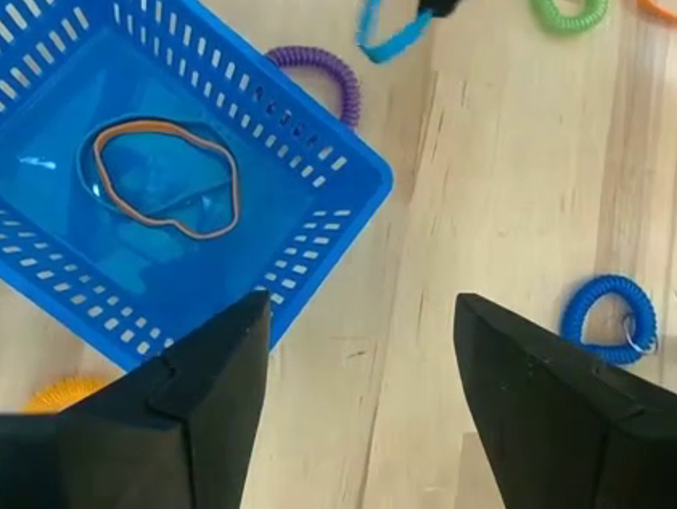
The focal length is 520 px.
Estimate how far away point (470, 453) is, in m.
0.254
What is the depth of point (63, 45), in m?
0.219
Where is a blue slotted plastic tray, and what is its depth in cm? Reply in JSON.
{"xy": [39, 107], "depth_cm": 22.1}
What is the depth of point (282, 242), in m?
0.240
